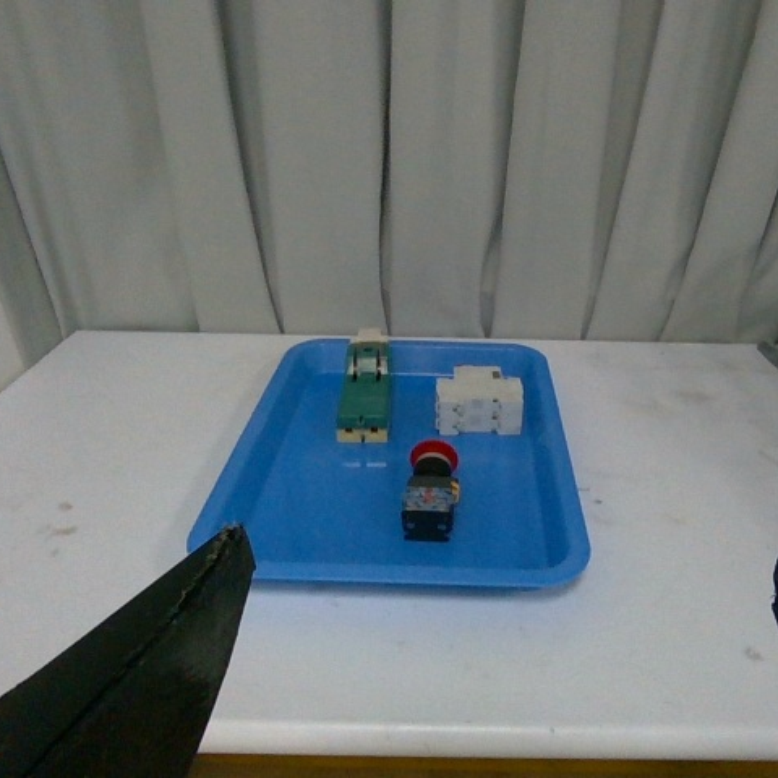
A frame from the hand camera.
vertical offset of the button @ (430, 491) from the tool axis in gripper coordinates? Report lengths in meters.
0.226 meters down
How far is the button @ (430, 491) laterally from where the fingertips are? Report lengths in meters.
0.018 meters left
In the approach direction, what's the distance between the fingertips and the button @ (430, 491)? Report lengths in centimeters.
About 29.8 centimeters
